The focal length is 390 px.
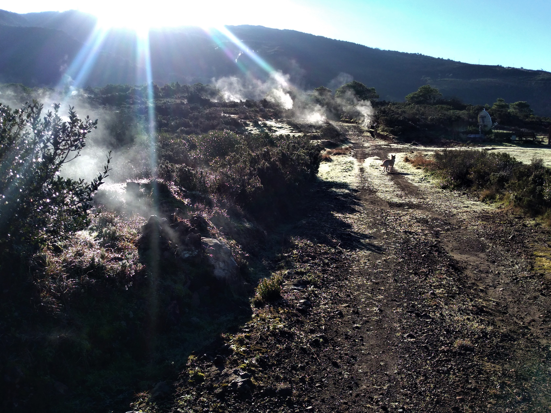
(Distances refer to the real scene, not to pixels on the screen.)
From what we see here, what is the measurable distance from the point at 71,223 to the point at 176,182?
4148mm

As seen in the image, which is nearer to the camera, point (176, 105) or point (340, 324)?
point (340, 324)

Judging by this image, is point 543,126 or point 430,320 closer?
point 430,320

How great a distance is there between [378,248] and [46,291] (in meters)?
5.84

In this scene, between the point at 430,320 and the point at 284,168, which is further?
the point at 284,168

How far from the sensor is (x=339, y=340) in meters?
4.50

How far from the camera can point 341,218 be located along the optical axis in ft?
33.0

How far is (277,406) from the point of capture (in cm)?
345

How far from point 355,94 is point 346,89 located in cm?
159

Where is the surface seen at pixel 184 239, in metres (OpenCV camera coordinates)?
(-1.30, 0.46, 5.63)

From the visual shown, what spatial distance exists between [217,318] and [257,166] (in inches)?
254

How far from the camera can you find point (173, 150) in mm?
11044

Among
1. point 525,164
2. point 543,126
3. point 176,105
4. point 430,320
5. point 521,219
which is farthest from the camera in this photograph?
point 543,126

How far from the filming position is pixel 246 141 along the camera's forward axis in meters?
14.3

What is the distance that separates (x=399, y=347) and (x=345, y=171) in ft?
46.9

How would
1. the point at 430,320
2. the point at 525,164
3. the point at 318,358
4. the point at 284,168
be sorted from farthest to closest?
the point at 525,164 → the point at 284,168 → the point at 430,320 → the point at 318,358

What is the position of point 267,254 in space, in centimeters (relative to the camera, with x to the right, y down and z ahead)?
(-15, 90, 733)

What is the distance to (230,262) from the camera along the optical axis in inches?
227

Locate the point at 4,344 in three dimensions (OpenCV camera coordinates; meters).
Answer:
(-2.19, 1.12, 3.24)

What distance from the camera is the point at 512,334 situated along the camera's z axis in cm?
460

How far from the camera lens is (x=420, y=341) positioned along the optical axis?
4.46 meters

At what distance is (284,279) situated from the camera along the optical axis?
20.2 feet

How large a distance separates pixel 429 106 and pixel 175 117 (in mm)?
37455
